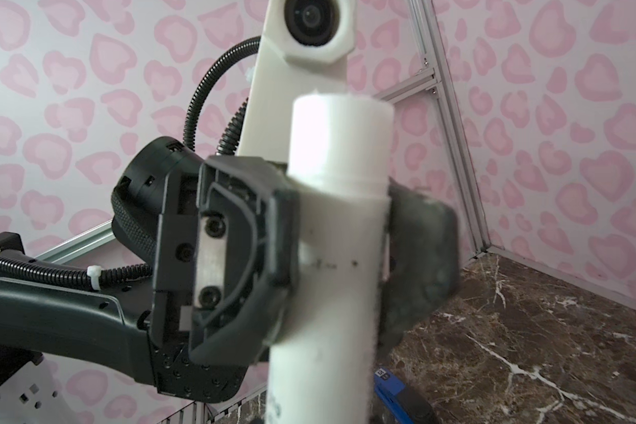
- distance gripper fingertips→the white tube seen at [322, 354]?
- 3.3 centimetres
